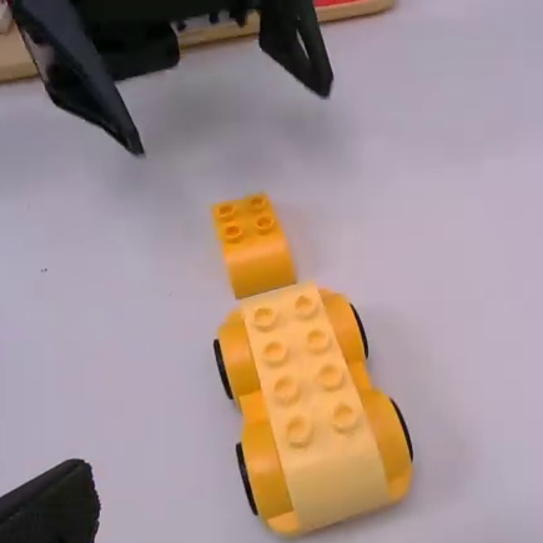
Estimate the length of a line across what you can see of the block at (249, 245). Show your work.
Real span ≈ 3.1 cm
Endpoints: (222, 253), (285, 235)
Span in pixels = √((285 − 222)² + (253 − 235)²) = 66 px
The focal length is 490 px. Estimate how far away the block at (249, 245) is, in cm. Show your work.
Depth = focal length × real span / span in pixels = 490 × 3.1 / 66 = 23.0 cm
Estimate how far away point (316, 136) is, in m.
0.323
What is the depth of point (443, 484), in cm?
18.9
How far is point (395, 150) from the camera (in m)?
0.312
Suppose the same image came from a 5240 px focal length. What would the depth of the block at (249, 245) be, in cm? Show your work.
Depth = focal length × real span / span in pixels = 5240 × 3.1 / 66 = 246.1 cm
